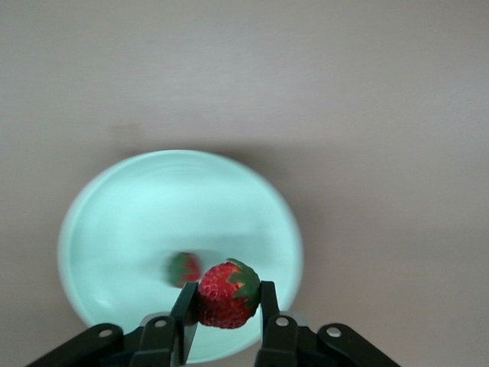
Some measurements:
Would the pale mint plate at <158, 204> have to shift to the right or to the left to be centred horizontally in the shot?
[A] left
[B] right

[B]

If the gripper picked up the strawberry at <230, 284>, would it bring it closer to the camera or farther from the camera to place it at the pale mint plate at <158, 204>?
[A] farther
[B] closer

[A]

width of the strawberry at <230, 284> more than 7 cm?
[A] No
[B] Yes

[A]

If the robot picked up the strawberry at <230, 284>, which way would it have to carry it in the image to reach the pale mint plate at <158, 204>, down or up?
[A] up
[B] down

[A]

